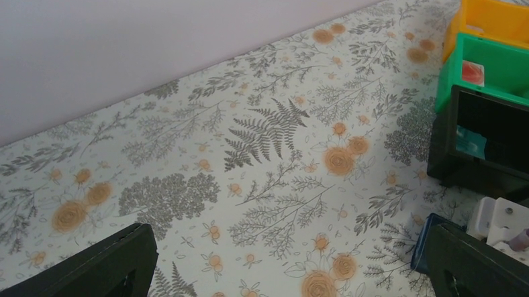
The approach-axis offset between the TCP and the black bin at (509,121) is 31.2 cm.
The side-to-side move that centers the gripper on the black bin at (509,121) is 31.2 cm right.
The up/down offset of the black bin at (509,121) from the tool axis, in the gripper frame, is 8.3 cm down.
